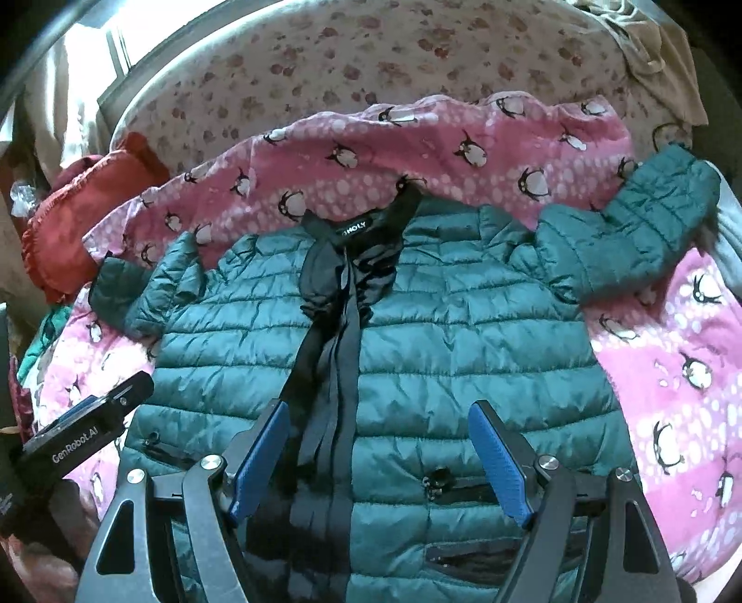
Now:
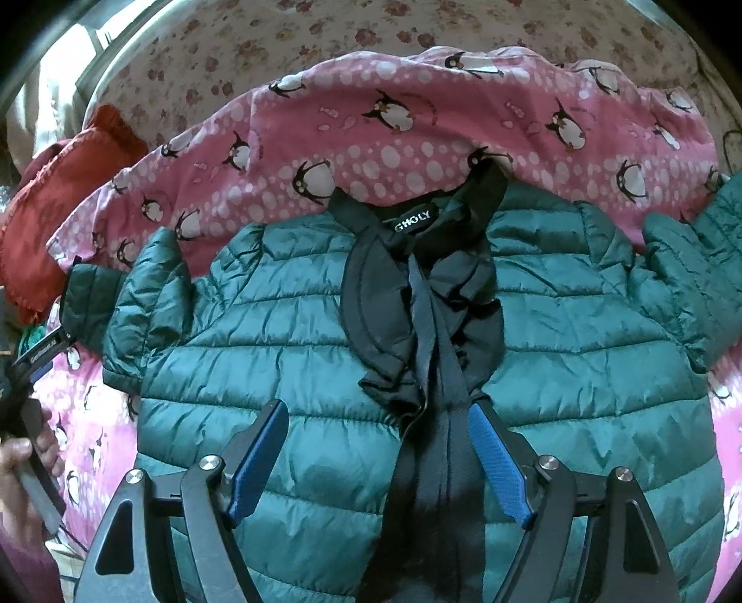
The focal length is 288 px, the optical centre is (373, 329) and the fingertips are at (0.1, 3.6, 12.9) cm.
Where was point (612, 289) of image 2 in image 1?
[491, 257]
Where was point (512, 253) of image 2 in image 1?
[419, 244]
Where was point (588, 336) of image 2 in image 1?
[460, 286]
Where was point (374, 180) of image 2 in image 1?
[332, 203]
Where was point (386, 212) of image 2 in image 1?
[339, 224]
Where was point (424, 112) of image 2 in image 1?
[365, 154]
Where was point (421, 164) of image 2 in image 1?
[364, 191]
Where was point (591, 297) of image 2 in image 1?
[471, 263]
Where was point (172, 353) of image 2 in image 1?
[190, 308]
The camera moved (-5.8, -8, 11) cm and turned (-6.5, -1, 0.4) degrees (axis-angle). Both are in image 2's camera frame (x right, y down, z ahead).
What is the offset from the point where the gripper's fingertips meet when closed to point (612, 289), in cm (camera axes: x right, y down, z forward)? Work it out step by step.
Same point in image 1: (491, 257)
Lens distortion: too large to triangulate
Depth ~ 17.1 cm
Right of the camera ~ 19.3 cm
Down from the camera ~ -3.2 cm
Offset = (right, down, depth) - fingertips = (19.3, -3.2, 17.1) - (0.1, 3.6, 12.9) = (19.2, -6.8, 4.2) cm
Would the fingertips close on that exact spot? no
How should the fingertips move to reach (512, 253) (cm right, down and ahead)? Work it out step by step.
Same point in image 1: (419, 244)
Lens distortion: too large to triangulate
Depth ~ 22.1 cm
Right of the camera ~ 12.0 cm
Down from the camera ~ -6.5 cm
Offset = (right, down, depth) - fingertips = (12.0, -6.5, 22.1) - (0.1, 3.6, 12.9) = (11.9, -10.1, 9.2) cm
Would the fingertips close on that exact spot? no
